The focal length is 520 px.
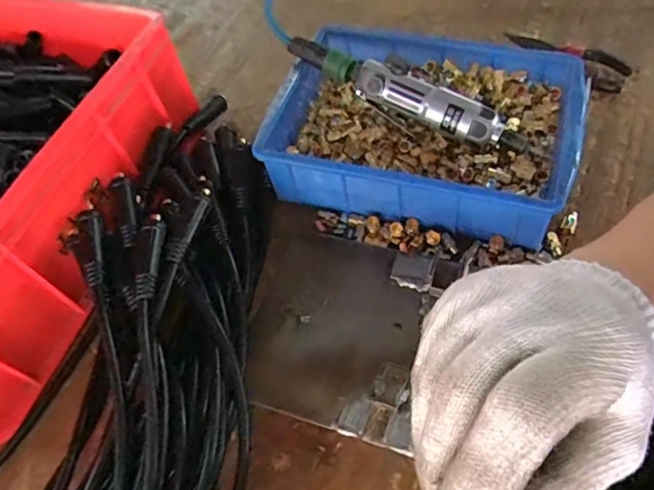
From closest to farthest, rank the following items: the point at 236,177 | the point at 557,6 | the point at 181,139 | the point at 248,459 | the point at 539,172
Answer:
the point at 248,459 < the point at 539,172 < the point at 236,177 < the point at 181,139 < the point at 557,6

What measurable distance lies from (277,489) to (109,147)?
33.9 centimetres

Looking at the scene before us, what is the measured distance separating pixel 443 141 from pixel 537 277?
342 mm

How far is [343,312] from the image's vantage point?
46.6cm

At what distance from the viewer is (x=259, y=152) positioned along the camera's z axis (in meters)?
0.498

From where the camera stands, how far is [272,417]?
1.423ft

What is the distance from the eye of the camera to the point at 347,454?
41.7 centimetres

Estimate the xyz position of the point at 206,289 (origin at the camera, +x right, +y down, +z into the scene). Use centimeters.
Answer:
(-10.2, 3.8, 46.1)

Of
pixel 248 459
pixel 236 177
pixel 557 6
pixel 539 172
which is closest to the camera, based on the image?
pixel 248 459

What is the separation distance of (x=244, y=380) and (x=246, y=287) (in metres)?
0.084

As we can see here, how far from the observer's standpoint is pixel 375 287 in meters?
0.478

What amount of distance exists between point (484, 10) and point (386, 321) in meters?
0.501

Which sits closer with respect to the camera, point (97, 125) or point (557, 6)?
point (97, 125)

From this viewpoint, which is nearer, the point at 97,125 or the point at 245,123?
the point at 97,125

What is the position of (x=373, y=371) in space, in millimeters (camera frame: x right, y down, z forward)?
(40, 106, 434)

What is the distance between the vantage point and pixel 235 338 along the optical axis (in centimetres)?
45.4

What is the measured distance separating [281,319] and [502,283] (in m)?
0.295

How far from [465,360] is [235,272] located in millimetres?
327

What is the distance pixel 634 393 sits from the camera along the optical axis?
7.45 inches

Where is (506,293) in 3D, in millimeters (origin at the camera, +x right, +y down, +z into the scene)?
(70, 19, 196)

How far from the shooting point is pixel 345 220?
0.534 m

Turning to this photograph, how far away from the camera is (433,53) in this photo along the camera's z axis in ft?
1.810

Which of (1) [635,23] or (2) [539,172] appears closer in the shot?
(2) [539,172]
